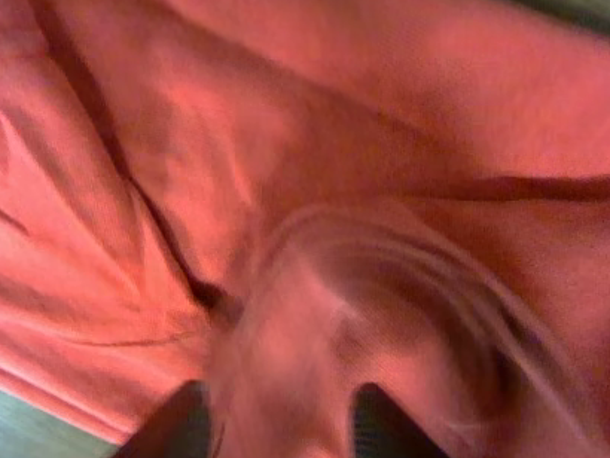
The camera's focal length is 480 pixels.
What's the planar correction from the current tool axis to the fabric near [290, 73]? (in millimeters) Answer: right 3 millimeters, up 57 millimeters
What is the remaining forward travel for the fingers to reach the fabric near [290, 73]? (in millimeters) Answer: 53 millimeters
